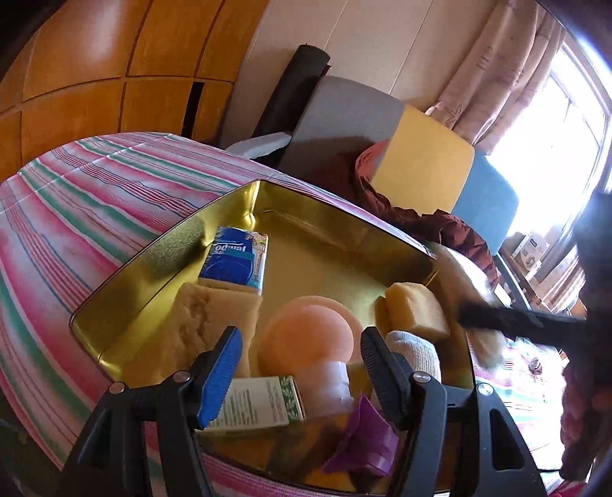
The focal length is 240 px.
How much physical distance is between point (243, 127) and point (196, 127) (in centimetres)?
32.8

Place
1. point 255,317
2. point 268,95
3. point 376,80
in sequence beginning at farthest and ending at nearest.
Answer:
point 268,95 → point 376,80 → point 255,317

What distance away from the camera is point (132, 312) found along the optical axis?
0.144 meters

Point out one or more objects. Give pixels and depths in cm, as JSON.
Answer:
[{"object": "white-and-green box", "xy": [260, 401], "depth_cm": 11.2}, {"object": "purple scrap", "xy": [363, 439], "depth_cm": 10.2}, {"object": "white roll", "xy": [414, 354], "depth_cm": 15.6}, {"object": "dark red garment", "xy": [440, 229], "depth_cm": 59.3}, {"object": "gold tin tray", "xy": [126, 306], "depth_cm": 13.3}, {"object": "blue tissue pack", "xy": [233, 261], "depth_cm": 19.3}]

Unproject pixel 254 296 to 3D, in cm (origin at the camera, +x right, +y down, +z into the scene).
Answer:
(-3.2, 2.1, 15.9)

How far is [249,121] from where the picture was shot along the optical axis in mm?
1113

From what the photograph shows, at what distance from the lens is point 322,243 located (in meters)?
0.307

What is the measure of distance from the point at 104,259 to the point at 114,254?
12 millimetres

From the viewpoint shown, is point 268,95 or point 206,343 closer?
point 206,343

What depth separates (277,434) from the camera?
0.127 meters

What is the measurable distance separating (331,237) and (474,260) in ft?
1.845

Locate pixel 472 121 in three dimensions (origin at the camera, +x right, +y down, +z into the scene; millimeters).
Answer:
(835, -708, 741)

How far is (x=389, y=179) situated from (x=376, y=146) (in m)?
0.166

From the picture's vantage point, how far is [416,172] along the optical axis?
834mm

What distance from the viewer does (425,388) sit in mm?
65

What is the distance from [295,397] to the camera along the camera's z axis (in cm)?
12.0

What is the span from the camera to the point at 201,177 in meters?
0.351

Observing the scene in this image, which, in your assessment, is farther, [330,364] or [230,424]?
[330,364]
